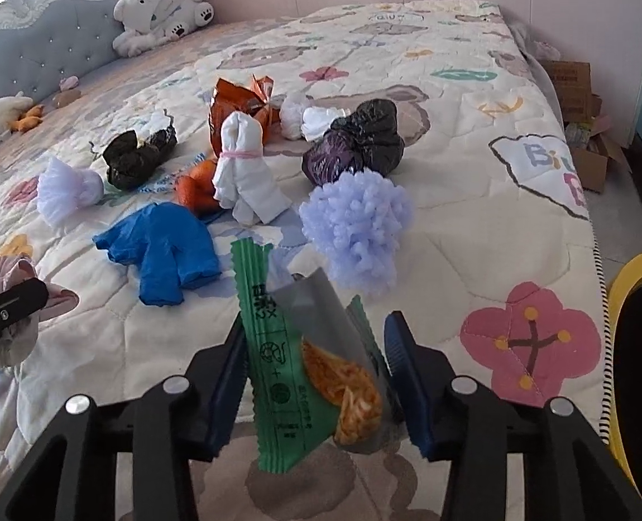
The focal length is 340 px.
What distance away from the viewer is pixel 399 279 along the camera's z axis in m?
0.193

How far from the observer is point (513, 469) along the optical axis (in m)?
0.107

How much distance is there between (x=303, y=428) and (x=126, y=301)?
0.161 metres

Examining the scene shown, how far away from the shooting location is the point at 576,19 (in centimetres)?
87.1

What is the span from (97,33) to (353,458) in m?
2.338

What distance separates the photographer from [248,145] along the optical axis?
0.764ft

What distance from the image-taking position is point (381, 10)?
3.723 ft

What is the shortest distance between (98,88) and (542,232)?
60.43 inches

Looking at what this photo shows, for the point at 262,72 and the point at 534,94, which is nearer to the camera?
the point at 534,94

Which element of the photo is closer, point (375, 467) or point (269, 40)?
point (375, 467)

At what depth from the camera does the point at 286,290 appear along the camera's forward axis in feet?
0.334

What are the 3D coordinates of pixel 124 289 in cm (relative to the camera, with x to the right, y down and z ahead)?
(-13.2, 2.2, 20.5)

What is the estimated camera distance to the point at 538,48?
917 mm

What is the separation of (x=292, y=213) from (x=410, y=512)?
0.204 metres

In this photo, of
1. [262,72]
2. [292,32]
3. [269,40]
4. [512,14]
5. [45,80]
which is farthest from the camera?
[45,80]

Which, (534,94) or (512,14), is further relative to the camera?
(512,14)

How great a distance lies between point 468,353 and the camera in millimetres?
159

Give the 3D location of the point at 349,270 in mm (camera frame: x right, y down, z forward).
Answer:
(14, 5, 165)

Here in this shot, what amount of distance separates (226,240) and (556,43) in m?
1.631

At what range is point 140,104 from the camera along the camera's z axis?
577mm

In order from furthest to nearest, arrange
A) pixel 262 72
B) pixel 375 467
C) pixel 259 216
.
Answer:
1. pixel 262 72
2. pixel 259 216
3. pixel 375 467

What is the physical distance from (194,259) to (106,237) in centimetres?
6.9

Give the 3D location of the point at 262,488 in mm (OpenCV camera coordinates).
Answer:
(-23, 93, 116)
